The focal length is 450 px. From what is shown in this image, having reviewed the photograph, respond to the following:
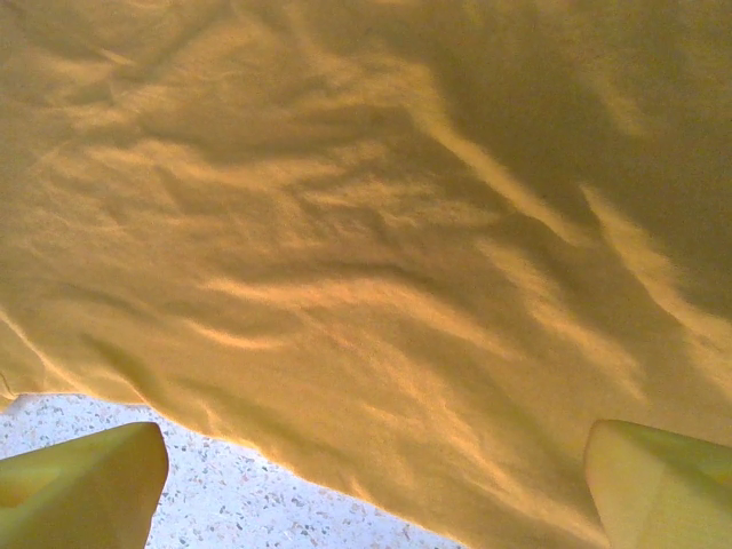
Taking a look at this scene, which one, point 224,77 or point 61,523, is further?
point 224,77

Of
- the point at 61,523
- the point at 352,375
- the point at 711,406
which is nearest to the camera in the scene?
the point at 61,523

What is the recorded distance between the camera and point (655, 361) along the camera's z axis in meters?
0.151

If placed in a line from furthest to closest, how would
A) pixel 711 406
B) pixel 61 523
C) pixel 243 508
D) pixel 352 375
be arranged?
pixel 243 508, pixel 352 375, pixel 711 406, pixel 61 523

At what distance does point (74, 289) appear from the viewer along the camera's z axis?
24.0 centimetres

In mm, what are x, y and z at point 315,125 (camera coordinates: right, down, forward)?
(-22, -63, 183)

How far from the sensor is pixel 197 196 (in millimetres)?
207

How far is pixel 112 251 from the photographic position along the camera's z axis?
228 mm

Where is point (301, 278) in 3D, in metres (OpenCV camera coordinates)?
(-0.029, 0.000, 0.193)

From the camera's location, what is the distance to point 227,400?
0.210 m

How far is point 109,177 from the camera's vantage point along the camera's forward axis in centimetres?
22.4

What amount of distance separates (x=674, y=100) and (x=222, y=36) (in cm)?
17.8

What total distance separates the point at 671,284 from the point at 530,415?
6.6 centimetres

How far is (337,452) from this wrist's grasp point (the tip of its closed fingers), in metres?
0.109

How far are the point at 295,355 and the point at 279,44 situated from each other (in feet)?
0.434

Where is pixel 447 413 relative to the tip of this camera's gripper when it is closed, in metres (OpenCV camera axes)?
(0.030, 0.018, 0.083)

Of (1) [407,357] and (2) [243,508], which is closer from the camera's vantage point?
(1) [407,357]

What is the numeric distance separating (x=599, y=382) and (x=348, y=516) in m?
0.121

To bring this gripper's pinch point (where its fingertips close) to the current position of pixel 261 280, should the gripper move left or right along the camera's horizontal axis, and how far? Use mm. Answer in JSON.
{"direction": "left", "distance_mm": 49}

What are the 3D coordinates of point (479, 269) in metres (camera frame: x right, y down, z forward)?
(0.042, -0.004, 0.168)

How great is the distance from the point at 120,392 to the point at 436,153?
201 millimetres

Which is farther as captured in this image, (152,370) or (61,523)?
(152,370)

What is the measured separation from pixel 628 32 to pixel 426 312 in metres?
0.117

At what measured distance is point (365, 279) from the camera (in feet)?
0.602

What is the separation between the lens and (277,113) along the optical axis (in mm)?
189

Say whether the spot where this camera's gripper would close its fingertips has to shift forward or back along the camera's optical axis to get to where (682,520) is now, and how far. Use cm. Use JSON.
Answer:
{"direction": "back", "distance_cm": 2.6}

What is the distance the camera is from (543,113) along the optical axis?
0.511 feet
